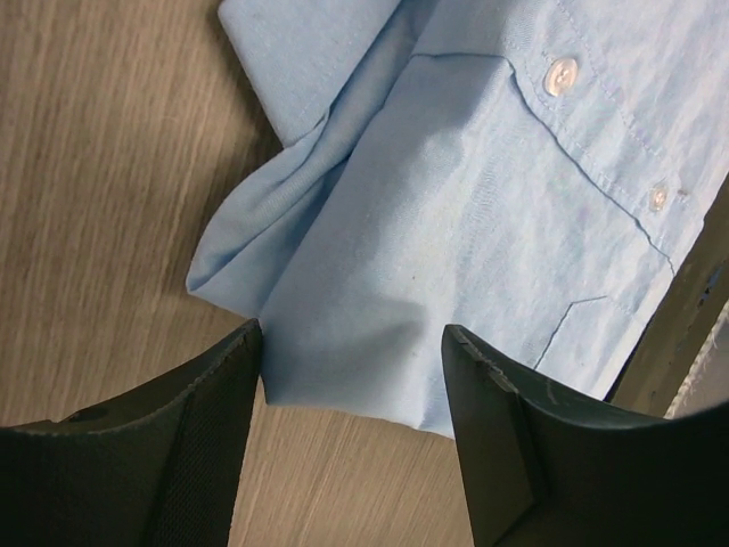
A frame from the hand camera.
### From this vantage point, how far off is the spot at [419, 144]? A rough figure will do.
about 13 centimetres

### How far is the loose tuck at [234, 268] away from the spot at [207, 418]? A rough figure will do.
about 7 centimetres

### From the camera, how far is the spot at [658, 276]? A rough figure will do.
about 21 centimetres

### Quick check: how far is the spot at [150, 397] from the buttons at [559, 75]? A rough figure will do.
about 15 centimetres

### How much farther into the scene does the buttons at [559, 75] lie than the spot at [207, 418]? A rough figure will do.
about 5 centimetres

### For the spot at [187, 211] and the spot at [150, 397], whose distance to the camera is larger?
the spot at [187, 211]

